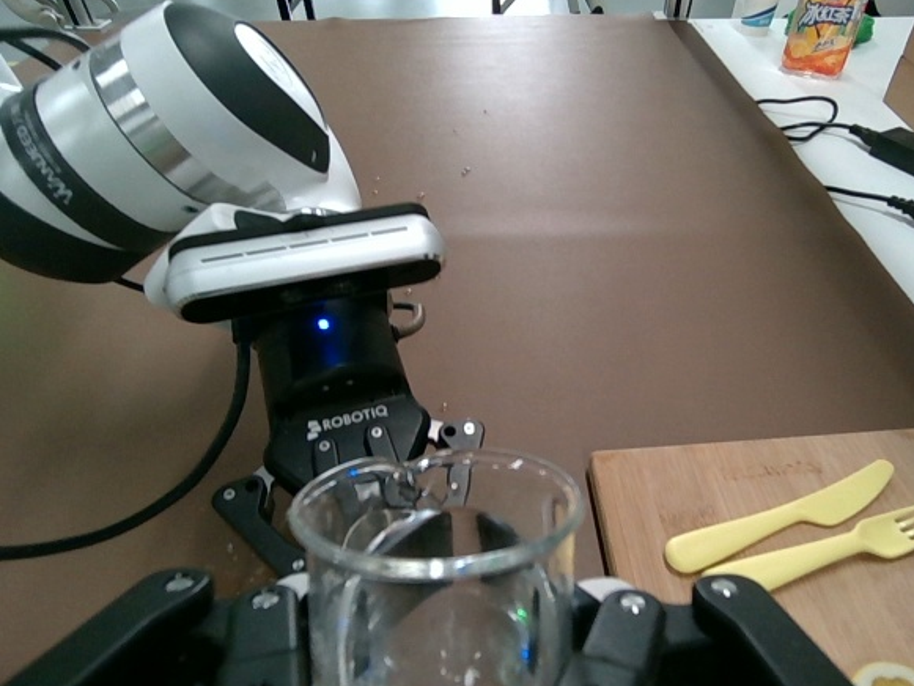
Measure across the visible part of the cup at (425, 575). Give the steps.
Physical size ≈ 5.0 cm
Edge pixels: (309, 575), (573, 575)
Size in pixels = 573 - 309 = 264 px
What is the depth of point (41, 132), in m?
0.254
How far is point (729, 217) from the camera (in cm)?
66.0
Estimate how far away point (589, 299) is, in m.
0.560
